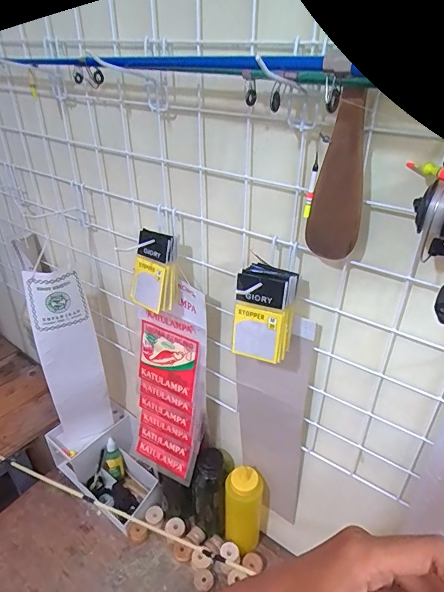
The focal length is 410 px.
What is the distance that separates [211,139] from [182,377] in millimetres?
319

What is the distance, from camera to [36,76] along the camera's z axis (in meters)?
0.521

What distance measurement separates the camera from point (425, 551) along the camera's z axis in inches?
8.61

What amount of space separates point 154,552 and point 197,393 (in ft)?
1.111

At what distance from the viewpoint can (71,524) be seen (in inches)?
29.46

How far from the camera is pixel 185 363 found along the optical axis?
571 mm

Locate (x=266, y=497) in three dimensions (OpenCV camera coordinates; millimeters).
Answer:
(71, 324, 652)

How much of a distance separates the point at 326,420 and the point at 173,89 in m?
0.432

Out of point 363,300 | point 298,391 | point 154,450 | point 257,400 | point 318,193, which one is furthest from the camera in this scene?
point 154,450

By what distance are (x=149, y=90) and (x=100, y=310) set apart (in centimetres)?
40.1

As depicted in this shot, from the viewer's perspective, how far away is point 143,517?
748 millimetres

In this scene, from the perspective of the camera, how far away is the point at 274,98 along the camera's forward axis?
325mm

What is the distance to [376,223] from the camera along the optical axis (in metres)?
0.373

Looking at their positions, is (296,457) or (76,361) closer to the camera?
(296,457)

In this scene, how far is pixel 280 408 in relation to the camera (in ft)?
1.742

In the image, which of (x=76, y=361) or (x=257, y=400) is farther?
(x=76, y=361)

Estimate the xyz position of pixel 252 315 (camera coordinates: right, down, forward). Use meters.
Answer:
(0.031, 0.021, 0.421)

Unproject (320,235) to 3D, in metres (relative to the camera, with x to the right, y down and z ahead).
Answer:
(0.093, -0.057, 0.383)

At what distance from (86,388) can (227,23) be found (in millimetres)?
606

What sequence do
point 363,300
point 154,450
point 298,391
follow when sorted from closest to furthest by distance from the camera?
point 363,300 < point 298,391 < point 154,450

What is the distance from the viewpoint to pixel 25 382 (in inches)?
36.84

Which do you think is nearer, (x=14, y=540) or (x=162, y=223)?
(x=162, y=223)

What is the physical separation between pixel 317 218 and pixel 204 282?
0.676 feet
